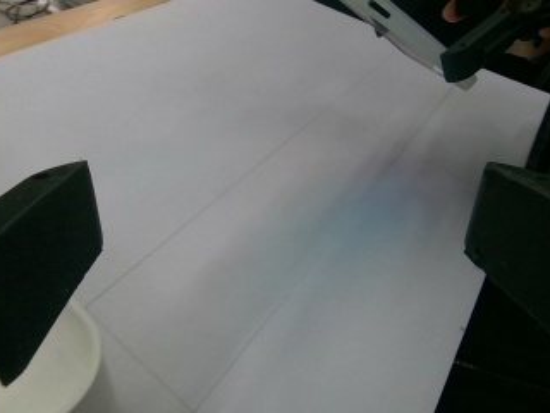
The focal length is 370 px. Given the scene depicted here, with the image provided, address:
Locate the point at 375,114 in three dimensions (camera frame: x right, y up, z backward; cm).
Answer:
(11.0, 10.1, -41.6)

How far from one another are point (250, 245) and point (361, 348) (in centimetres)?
10.3

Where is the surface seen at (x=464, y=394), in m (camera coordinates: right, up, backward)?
(0.119, -0.118, -0.237)

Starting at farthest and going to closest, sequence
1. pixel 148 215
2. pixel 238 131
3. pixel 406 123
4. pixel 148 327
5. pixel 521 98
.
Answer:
pixel 521 98 > pixel 406 123 > pixel 238 131 > pixel 148 215 > pixel 148 327

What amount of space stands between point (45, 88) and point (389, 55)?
423 mm

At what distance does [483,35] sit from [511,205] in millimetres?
174

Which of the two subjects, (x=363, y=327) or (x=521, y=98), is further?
(x=521, y=98)

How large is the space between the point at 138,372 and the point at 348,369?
124mm

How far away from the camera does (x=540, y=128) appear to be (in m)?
0.46

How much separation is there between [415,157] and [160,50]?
31.3 centimetres

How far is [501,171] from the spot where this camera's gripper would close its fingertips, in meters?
0.06

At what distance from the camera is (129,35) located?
451mm

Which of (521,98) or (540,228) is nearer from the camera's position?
(540,228)

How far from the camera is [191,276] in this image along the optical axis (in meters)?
0.25

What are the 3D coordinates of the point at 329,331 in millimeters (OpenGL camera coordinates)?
(35, -81, -243)

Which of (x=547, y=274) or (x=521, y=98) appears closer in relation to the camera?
(x=547, y=274)

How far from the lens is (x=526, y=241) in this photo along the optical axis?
77 mm

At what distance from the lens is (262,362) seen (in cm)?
22.4

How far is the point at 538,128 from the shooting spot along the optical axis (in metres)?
0.46

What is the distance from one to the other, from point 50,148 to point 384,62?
16.17 inches

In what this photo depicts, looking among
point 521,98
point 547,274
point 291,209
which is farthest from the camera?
point 521,98

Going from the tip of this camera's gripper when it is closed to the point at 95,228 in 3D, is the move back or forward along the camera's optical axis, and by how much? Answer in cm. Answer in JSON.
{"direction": "back", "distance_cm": 2.2}

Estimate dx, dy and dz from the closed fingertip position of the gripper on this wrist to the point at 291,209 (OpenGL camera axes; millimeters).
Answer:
(13, -7, -200)

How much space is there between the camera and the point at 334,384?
22.2 cm

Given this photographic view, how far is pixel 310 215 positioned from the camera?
306 mm

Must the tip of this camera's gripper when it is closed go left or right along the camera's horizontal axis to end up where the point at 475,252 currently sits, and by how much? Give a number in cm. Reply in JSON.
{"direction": "right", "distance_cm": 4.8}

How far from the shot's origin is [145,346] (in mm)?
218
